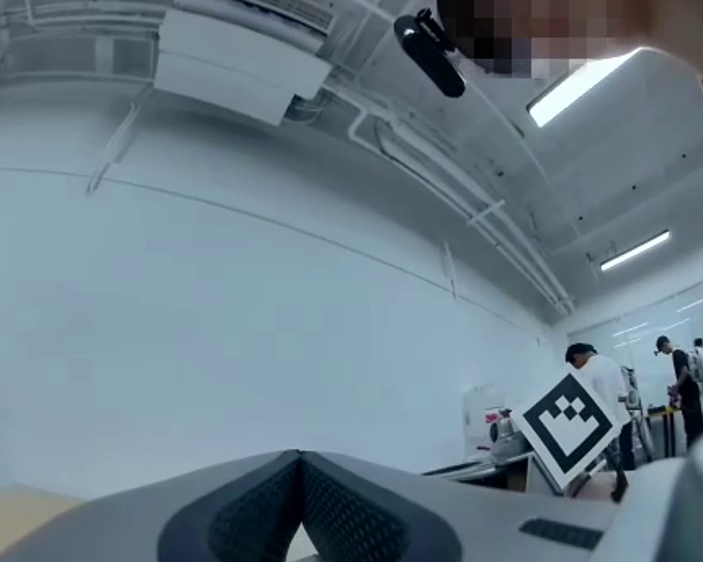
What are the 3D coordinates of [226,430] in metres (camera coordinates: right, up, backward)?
(-0.473, -0.574, -0.756)

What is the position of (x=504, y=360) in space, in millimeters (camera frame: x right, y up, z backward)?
(1694, -789, -2475)

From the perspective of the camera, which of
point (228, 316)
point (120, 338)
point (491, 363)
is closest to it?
point (120, 338)

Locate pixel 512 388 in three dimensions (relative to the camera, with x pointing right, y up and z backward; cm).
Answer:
(180.6, -107.5, -238.3)

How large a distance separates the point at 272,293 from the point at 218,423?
656 millimetres

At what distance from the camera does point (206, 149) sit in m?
1.389

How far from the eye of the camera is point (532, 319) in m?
3.781

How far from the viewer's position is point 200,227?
1.094m

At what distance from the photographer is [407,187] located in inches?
107.65

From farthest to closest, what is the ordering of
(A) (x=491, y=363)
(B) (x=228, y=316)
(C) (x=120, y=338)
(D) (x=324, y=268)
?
(A) (x=491, y=363), (D) (x=324, y=268), (B) (x=228, y=316), (C) (x=120, y=338)

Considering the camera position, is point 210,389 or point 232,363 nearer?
point 210,389

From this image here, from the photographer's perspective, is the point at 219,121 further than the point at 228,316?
Yes

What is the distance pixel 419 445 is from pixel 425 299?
1062 millimetres

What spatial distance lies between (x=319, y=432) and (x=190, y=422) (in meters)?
0.573

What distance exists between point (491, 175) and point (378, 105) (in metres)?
2.265

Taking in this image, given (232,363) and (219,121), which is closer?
(232,363)

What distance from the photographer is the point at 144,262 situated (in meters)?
0.858

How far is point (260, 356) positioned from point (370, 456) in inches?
30.10

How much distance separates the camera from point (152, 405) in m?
0.637

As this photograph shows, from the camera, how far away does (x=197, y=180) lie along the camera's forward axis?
1.235 meters

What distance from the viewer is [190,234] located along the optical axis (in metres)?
1.049

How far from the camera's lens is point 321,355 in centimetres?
117.5

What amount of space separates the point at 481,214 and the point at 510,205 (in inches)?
69.30
